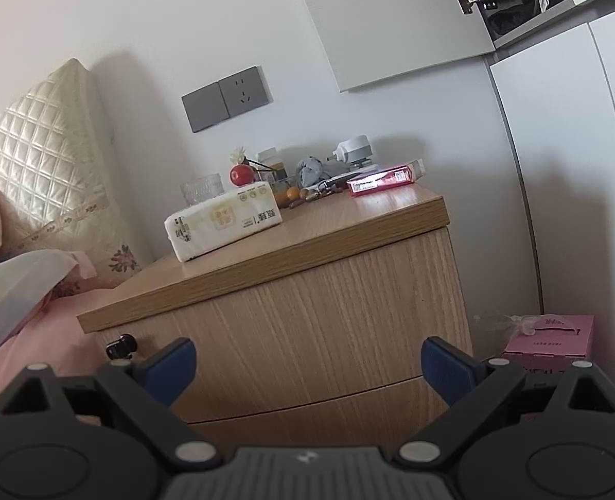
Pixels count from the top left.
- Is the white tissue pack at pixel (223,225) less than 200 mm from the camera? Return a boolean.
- false
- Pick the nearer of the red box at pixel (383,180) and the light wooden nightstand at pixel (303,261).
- The light wooden nightstand is nearer.
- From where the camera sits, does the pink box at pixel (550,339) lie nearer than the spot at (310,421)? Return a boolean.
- false
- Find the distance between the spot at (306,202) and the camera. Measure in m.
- It's about 0.586 m away.
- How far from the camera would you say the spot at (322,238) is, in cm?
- I'd estimate 31.9 cm.
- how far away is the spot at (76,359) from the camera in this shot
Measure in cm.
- The depth is 44.5 cm.
